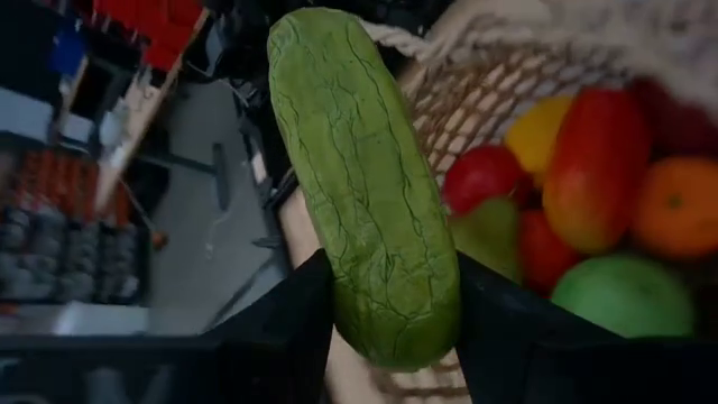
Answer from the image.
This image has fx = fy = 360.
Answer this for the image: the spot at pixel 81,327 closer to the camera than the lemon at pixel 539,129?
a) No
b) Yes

a)

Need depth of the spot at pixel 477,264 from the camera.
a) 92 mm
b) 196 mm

a)

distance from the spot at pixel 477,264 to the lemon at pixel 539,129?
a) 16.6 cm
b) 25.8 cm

b)

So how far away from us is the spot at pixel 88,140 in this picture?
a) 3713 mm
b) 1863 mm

a)

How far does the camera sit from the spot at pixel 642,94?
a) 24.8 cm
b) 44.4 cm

a)

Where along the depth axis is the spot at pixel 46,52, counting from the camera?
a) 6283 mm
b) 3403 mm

b)

